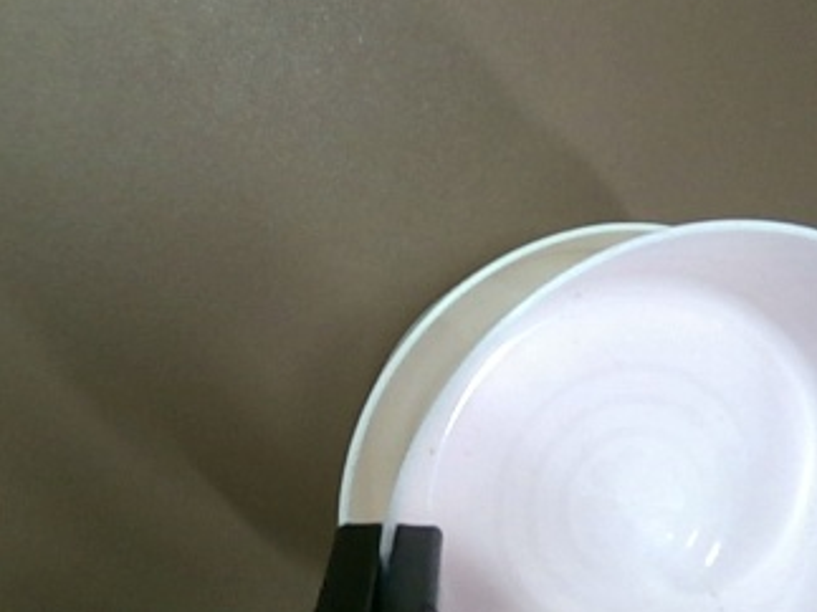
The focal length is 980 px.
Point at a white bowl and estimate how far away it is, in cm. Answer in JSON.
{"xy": [388, 413], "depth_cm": 22.5}
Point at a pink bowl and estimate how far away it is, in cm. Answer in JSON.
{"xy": [742, 507], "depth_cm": 20.4}
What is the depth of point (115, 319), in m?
0.219
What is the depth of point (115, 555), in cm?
22.2
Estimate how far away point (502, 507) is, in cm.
20.1
